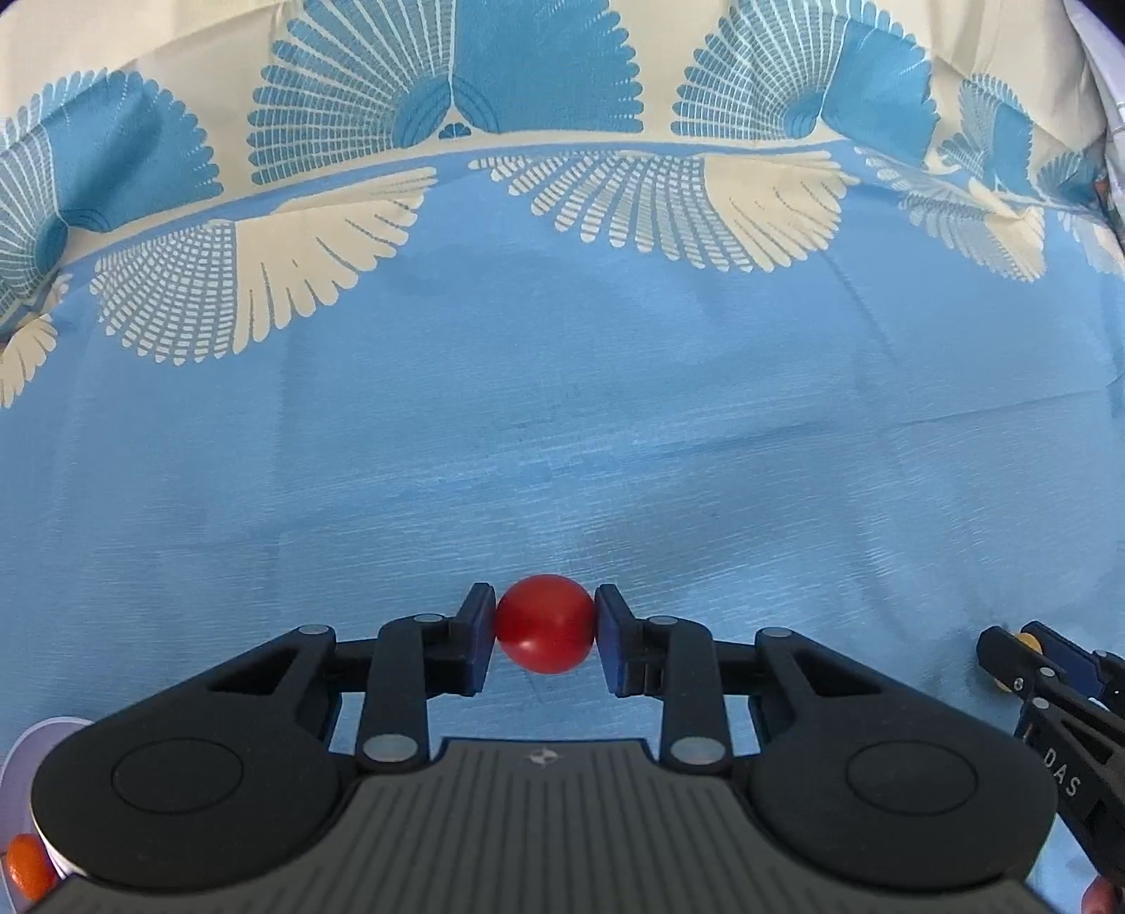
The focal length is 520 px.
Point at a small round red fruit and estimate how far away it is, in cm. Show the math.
Location: (545, 616)
Edge pixels: (544, 574), (544, 673)
Span in the image = 673 - 574 = 99 px
Physical span ~ 2.8 cm
Distance = focal length * physical span / span in the image = 520 * 2.8 / 99 = 14.7 cm
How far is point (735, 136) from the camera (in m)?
0.31
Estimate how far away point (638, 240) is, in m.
0.26
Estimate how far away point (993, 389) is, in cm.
22.7
